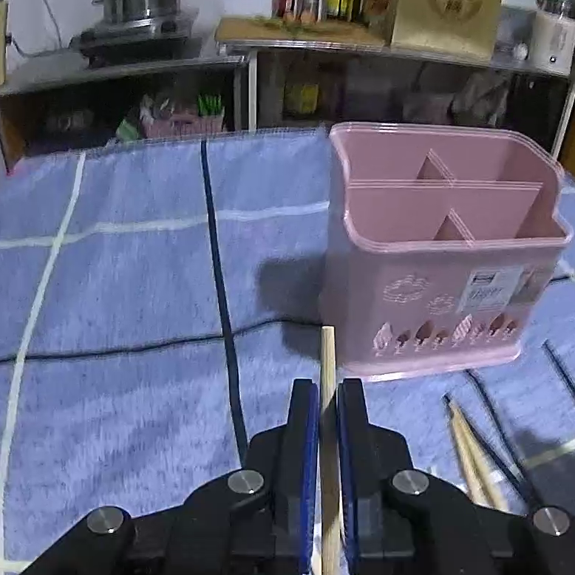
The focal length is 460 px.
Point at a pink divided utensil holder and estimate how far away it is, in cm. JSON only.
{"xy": [452, 249], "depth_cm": 24.2}
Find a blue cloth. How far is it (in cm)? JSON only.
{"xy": [132, 423], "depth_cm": 25.3}
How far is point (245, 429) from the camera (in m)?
0.26
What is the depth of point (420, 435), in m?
0.27
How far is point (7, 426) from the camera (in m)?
0.23
